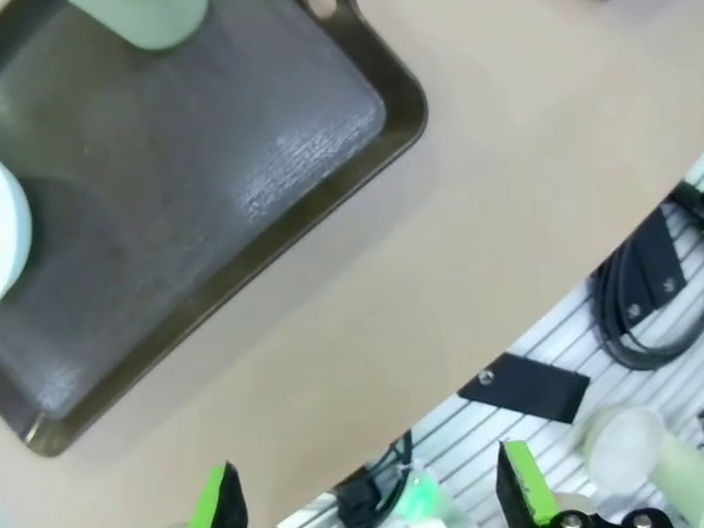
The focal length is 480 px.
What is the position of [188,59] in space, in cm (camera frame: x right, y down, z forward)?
(-10.7, -13.7, 28.5)

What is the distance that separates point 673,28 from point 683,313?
1.066ft

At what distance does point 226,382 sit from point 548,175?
28.9 cm

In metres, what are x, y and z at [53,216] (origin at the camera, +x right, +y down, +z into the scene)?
(-0.198, -0.035, 0.274)

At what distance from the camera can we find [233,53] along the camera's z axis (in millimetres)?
291

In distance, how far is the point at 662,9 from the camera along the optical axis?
368mm

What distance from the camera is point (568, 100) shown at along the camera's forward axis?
1.149 feet

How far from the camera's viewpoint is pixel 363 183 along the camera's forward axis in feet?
1.01

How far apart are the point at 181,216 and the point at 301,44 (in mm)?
140

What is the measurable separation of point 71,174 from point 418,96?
23.7 cm

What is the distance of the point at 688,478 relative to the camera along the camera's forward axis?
39.2 centimetres

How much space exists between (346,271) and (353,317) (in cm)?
3.3

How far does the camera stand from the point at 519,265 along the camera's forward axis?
35.2cm

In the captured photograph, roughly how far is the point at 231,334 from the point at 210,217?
8.0 centimetres

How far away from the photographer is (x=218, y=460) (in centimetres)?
31.8

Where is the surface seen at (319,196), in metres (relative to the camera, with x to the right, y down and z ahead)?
(-0.021, -0.044, 0.306)

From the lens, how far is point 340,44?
30.3 cm

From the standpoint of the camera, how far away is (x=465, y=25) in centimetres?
32.6
